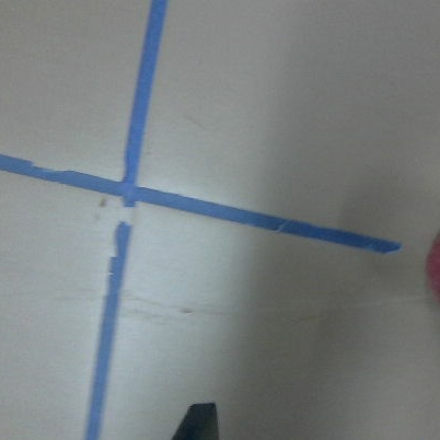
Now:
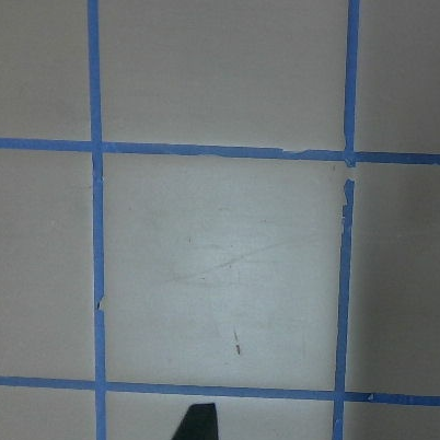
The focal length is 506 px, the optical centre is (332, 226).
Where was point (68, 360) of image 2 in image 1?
out of view
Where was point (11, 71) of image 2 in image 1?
out of view
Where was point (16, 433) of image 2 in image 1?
out of view
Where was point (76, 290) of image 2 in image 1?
out of view
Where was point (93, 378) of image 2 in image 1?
out of view
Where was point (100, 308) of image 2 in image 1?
out of view
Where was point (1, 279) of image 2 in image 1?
out of view
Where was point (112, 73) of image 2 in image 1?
out of view
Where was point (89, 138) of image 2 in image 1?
out of view
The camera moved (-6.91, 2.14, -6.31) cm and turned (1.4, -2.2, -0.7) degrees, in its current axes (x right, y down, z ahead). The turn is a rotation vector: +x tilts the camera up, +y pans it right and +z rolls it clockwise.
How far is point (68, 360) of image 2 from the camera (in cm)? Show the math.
Same point in image 1: out of view, so can't triangulate
Estimated depth: about 50.2 cm
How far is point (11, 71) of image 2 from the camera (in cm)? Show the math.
Same point in image 1: out of view, so can't triangulate
Estimated depth: about 46.5 cm
